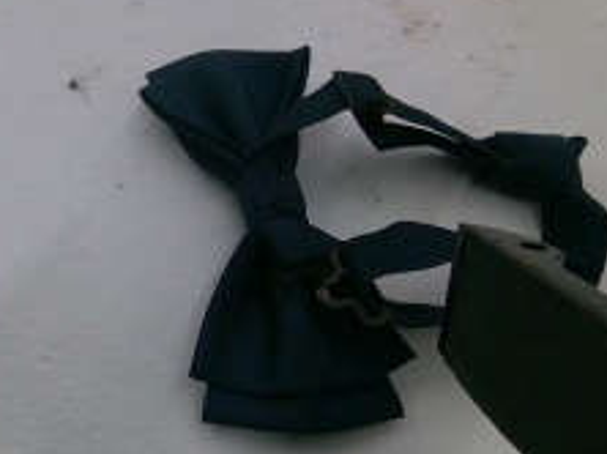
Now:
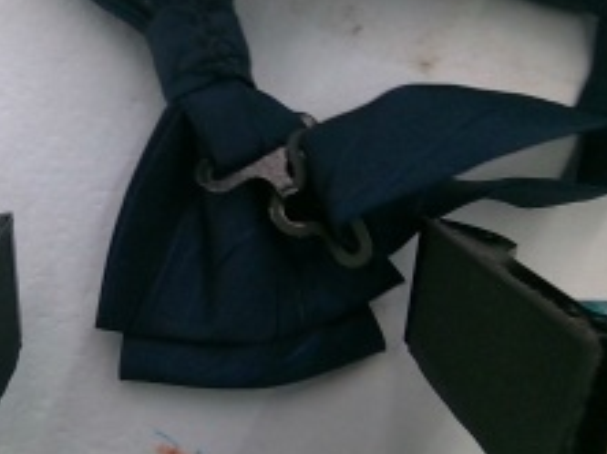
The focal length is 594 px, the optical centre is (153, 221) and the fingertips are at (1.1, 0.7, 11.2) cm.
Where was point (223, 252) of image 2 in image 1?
[283, 329]
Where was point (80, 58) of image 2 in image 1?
[188, 202]
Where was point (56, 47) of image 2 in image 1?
[172, 193]
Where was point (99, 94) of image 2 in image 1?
[199, 225]
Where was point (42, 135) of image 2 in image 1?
[157, 248]
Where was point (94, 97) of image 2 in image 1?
[196, 227]
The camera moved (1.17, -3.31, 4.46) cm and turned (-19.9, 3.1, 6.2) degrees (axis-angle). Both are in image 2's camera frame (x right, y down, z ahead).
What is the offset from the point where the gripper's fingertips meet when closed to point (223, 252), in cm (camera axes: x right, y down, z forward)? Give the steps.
Match in image 1: (283, 329)
Lens distortion: small
With the camera's turn undone = (283, 329) rotated by (19.9, -3.1, -6.2) degrees = (249, 108)
Shift in y = 108 − 252 = -144 px
Pixels from centre = 108 − 221 = -113 px
Depth = (focal length × move down − pixels from centre × move ahead) / shift = (594 × (-3.31) − (-113) × 4.46) / (-144) = (-1966.14 − (-503.98)) / (-144) = -1462.16 / (-144) = 10.2 cm
Right of the camera = (x − centre x) × depth / focal length = (223 − 153) × 10.2 / 594 = 1.2 cm
Down from the camera = (y − centre y) × depth / focal length = (252 − 221) × 10.2 / 594 = 0.5 cm
From the fingertips = (right, down, depth) − fingertips = (1.2, 0.5, 10.2) − (1.1, 0.7, 11.2) = (0.1, -0.2, -1.0) cm
Would the fingertips close on that exact spot? yes
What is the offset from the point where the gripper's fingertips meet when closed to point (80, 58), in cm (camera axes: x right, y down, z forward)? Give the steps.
Match in image 1: (188, 202)
Lens distortion: small
With the camera's turn undone = (188, 202) rotated by (19.9, -3.1, -6.2) degrees = (143, -17)
Shift in y = -17 − 58 = -75 px
Pixels from centre = -17 − 221 = -238 px
Depth = (focal length × move down − pixels from centre × move ahead) / shift = (594 × (-3.31) − (-238) × 4.46) / (-75) = (-1966.14 − (-1061.48)) / (-75) = -904.66 / (-75) = 12.1 cm
Right of the camera = (x − centre x) × depth / focal length = (80 − 153) × 12.1 / 594 = -1.5 cm
Down from the camera = (y − centre y) × depth / focal length = (58 − 221) × 12.1 / 594 = -3.3 cm
From the fingertips = (right, down, depth) − fingertips = (-1.5, -3.3, 12.1) − (1.1, 0.7, 11.2) = (-2.6, -4.0, 0.9) cm
Would the fingertips close on that exact spot? no
